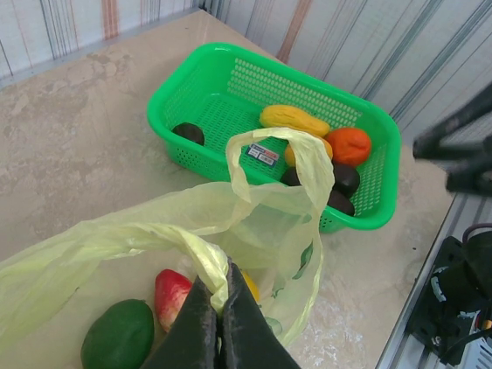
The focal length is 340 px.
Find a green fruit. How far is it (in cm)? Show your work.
Pixel: (118, 339)
Opposite edges: (86, 336), (153, 336)
Apparent size = 153 − 86 = 67 px
Actual size ≈ 6.9 cm
Depth = focal length × actual size ÷ apparent size = 340 × 6.9 ÷ 67 = 35.0 cm
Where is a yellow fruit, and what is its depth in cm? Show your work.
Pixel: (278, 115)
Opposite edges: (261, 113), (328, 125)
Apparent size = √((328 − 261)² + (125 − 113)²) = 68 px
Actual size ≈ 12.1 cm
Depth = focal length × actual size ÷ apparent size = 340 × 12.1 ÷ 68 = 60.5 cm
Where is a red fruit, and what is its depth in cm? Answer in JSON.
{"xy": [173, 287], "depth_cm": 38.7}
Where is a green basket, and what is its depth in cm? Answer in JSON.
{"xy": [219, 90], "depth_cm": 66.4}
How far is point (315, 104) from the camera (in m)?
0.618
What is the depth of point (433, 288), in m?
0.496
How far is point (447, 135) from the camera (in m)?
0.201
